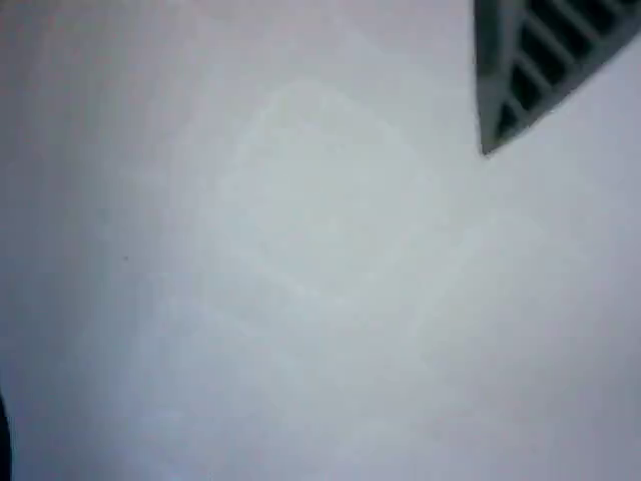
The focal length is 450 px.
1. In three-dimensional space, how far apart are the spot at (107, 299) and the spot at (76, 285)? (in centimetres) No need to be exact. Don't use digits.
Two centimetres
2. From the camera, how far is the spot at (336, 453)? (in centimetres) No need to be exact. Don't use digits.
Twenty-five centimetres
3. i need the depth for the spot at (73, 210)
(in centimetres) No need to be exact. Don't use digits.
Twenty-five centimetres
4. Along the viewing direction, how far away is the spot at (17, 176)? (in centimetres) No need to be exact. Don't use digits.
Twenty-four centimetres
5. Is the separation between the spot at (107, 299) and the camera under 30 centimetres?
Yes
